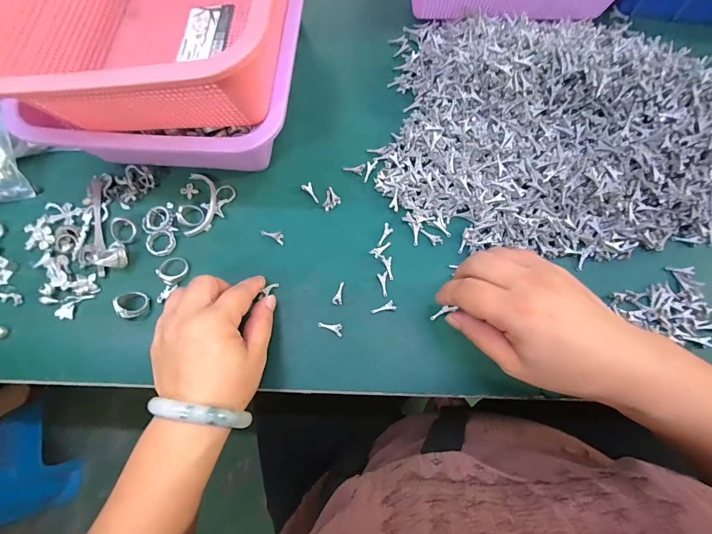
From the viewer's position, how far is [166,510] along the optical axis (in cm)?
20.8

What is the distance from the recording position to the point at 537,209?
0.32m

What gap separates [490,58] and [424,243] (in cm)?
18.0

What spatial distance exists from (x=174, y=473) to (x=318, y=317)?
144mm

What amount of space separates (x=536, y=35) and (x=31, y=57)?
428 millimetres

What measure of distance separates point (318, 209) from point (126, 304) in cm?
18.6

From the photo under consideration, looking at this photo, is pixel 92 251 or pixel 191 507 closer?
pixel 191 507

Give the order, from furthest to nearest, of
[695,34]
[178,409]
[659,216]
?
[695,34] → [659,216] → [178,409]

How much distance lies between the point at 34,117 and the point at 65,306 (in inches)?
6.05

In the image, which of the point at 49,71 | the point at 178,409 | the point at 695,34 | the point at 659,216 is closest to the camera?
the point at 178,409

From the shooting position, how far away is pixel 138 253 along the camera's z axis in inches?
12.53

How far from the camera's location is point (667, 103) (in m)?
0.30

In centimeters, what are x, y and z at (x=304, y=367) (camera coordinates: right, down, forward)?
(-4.3, 8.3, 28.8)

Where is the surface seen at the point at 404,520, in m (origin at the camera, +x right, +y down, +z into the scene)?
(0.025, 0.129, 0.175)

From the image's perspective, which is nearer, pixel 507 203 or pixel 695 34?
pixel 507 203

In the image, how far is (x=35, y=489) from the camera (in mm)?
804

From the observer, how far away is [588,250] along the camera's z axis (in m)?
0.31

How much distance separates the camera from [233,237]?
1.060 feet

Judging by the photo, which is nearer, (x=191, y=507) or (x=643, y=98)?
(x=191, y=507)

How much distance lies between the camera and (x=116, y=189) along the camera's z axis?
0.34m

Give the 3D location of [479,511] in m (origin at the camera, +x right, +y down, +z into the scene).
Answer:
(0.064, 0.126, 0.177)

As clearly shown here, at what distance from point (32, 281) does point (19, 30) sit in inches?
7.85

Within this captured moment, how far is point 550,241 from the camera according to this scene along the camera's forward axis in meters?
0.32
